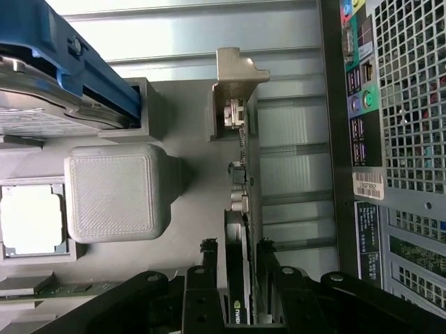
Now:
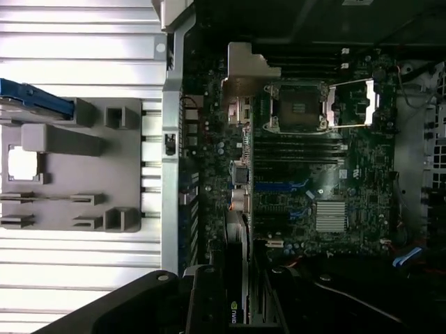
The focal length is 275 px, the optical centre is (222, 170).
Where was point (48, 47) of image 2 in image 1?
out of view
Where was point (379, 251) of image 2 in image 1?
out of view
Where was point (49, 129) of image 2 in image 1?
[159, 159]
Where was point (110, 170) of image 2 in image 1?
[205, 218]
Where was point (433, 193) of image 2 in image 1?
out of view
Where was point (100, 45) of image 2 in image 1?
out of view
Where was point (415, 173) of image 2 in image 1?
out of view
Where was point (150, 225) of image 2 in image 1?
hidden
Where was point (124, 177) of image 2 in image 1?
hidden
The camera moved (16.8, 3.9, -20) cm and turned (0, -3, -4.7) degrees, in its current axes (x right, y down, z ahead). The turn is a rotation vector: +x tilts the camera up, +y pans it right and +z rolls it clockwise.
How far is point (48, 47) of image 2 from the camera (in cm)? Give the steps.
Match in image 1: out of view, so can't triangulate
Depth by eye: about 42.6 cm
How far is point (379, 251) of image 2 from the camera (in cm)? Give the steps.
Match in image 1: out of view, so can't triangulate
Depth by eye: about 40.5 cm
